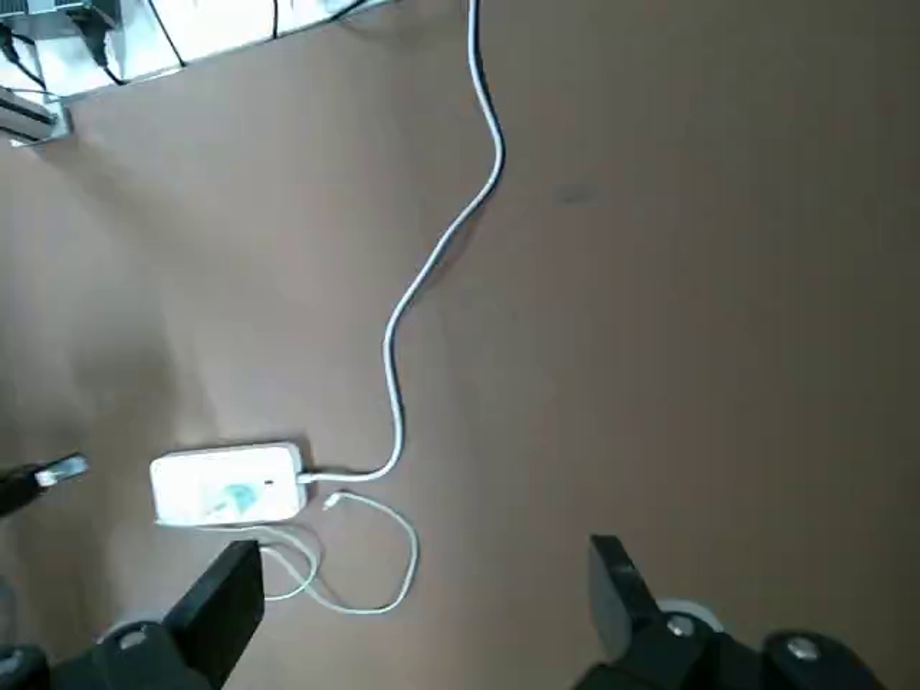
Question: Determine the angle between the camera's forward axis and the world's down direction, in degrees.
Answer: 8°

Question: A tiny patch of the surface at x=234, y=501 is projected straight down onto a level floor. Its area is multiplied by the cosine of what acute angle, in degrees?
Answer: 1°

